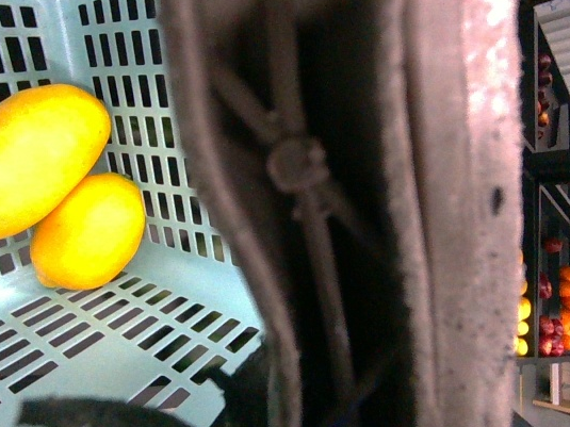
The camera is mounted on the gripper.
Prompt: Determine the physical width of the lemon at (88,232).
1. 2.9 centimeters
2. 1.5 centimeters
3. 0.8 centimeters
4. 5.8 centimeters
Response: 4

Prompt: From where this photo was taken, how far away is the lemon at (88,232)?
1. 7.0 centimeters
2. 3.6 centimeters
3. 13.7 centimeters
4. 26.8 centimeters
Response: 4

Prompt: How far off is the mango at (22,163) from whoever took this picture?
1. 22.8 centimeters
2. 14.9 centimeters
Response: 1

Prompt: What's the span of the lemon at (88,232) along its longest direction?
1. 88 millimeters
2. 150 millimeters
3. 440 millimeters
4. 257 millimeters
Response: 1

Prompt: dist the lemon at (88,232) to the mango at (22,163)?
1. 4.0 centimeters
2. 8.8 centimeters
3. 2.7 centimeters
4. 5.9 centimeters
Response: 4

